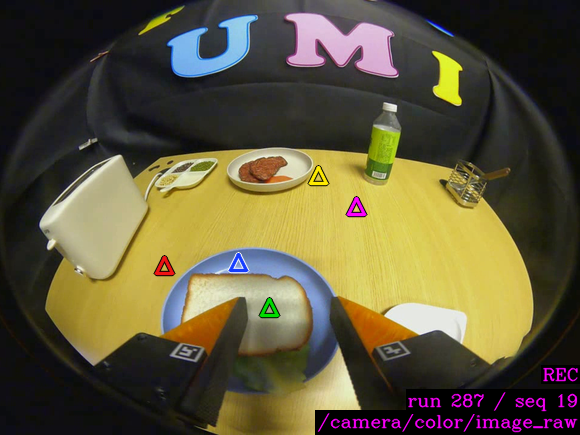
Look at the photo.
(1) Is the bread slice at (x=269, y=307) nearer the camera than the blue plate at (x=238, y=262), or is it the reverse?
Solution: the bread slice
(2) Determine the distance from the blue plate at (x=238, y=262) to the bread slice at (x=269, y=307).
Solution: 9.1 cm
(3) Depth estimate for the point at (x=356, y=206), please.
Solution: 36.4 cm
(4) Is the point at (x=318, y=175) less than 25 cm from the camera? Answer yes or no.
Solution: no
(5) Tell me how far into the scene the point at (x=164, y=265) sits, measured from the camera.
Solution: 25.2 cm
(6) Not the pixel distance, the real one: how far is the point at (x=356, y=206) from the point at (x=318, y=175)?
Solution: 14.3 cm
